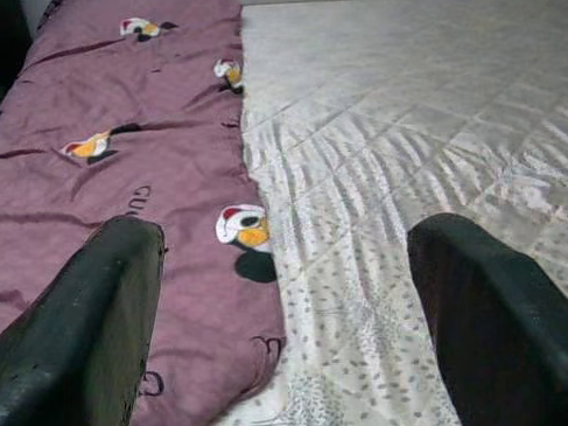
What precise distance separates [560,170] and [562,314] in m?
0.782

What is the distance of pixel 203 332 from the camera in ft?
1.536

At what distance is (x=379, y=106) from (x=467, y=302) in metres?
0.857

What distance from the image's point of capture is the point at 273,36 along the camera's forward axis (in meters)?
1.180

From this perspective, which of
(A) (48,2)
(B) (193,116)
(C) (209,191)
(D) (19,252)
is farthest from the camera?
(A) (48,2)

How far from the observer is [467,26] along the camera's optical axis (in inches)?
48.33

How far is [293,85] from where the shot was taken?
96.6 centimetres

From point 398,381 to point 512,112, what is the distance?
1.997ft

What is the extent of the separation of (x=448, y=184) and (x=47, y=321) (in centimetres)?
71.4

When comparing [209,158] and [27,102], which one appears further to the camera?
[27,102]

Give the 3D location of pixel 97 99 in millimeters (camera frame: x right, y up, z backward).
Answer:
(-351, 212, -872)

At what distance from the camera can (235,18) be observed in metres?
1.177

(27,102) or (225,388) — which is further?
(27,102)

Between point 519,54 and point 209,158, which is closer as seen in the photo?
point 209,158

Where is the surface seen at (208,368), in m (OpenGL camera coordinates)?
(-0.070, -0.142, -0.439)

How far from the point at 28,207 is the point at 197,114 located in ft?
1.047

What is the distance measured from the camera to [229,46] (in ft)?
3.481

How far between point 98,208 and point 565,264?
0.593m

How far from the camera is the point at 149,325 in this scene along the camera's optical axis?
9.4 centimetres

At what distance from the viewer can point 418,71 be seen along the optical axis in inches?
39.98

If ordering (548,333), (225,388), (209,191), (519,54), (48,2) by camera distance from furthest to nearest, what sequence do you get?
(48,2) > (519,54) > (209,191) > (225,388) > (548,333)

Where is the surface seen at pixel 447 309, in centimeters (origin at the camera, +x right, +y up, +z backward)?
(3.0, -1.8, -9.1)

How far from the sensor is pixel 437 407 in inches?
18.11
